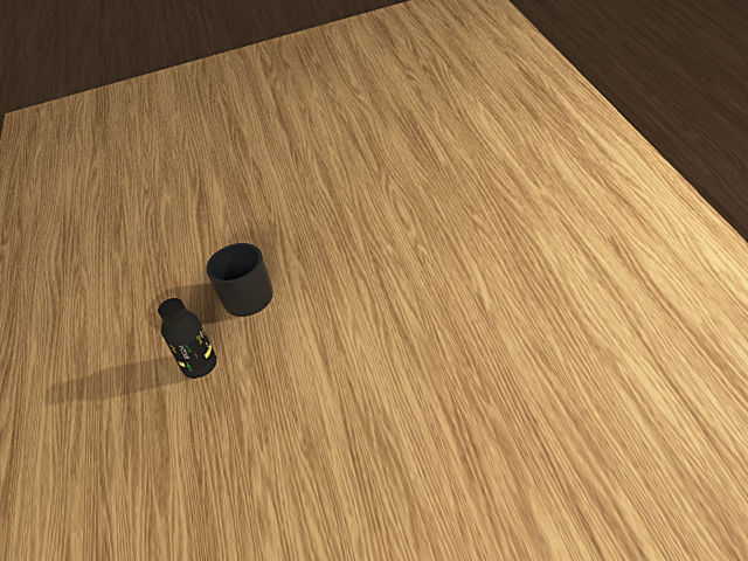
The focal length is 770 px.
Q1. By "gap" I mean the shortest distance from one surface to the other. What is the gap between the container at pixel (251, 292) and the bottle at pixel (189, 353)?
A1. 6 centimeters

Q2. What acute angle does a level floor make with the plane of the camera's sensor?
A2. 46 deg

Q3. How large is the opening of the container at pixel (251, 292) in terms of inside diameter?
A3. 6 centimeters

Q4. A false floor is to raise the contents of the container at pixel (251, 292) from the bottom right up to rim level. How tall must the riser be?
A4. 6 centimeters

